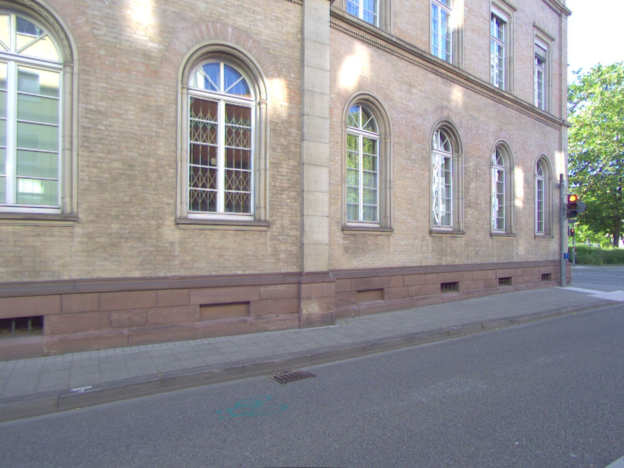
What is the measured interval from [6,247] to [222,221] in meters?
2.84

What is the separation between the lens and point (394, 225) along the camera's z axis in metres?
8.93

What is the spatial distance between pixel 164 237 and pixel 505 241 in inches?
417

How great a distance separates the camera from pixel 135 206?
5623 mm

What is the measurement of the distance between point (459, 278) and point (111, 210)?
8628mm

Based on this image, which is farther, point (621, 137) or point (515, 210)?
point (621, 137)

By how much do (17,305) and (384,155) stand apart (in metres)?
7.22

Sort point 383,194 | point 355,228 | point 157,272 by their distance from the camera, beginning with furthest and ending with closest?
1. point 383,194
2. point 355,228
3. point 157,272

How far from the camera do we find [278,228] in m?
6.77

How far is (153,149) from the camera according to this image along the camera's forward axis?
5.77m

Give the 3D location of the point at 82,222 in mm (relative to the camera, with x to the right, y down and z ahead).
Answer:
(-3200, -159, 5277)

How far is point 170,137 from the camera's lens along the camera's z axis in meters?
5.89

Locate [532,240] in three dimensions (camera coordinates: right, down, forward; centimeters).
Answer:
(764, 22, 1350)

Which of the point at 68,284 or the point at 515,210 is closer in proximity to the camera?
the point at 68,284

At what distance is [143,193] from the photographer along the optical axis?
5.68 metres

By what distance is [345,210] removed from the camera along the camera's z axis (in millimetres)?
8487

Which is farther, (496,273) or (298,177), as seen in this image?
(496,273)

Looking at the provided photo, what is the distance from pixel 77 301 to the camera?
5.18 meters

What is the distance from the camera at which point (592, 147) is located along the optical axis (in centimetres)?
2758

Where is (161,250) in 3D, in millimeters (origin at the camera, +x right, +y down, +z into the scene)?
(-2295, 244, 5817)

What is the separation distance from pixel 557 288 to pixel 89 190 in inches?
528

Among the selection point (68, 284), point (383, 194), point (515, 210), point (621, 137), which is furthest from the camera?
point (621, 137)

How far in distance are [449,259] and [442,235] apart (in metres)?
0.69
